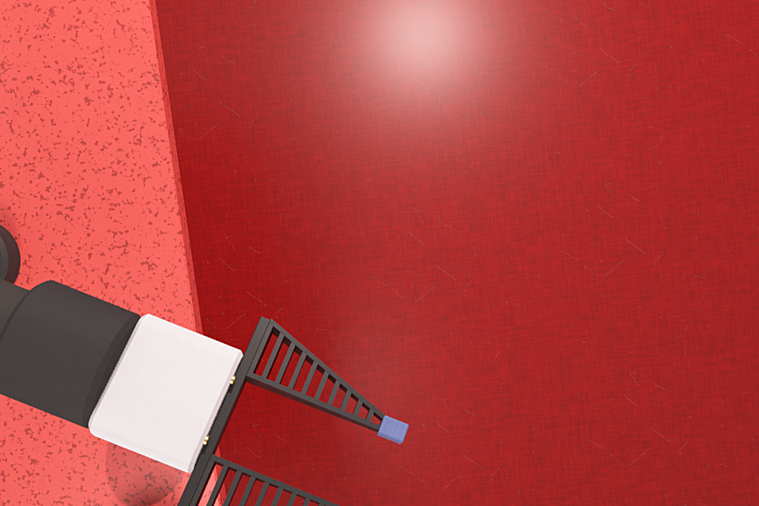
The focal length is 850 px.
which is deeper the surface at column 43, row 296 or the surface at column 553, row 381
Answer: The surface at column 553, row 381 is further.
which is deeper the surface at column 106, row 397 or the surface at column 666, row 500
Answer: The surface at column 666, row 500 is further.
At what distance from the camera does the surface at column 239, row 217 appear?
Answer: Its depth is about 1.51 m.
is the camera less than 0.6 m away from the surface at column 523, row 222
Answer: no
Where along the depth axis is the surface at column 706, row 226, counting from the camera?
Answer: 1.51 m.
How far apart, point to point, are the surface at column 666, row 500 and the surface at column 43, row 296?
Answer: approx 1.35 m
